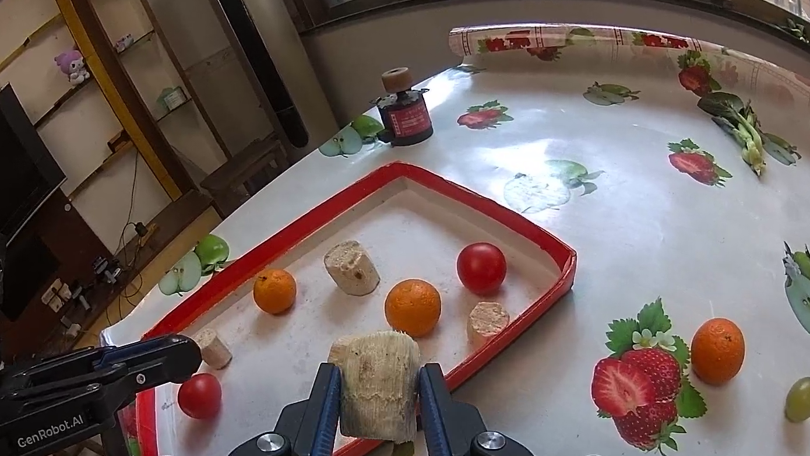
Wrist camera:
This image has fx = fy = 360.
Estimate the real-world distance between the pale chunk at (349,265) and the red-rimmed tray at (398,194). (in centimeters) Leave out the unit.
12.5
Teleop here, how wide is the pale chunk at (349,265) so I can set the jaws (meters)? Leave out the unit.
0.030
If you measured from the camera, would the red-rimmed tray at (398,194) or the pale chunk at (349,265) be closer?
pale chunk
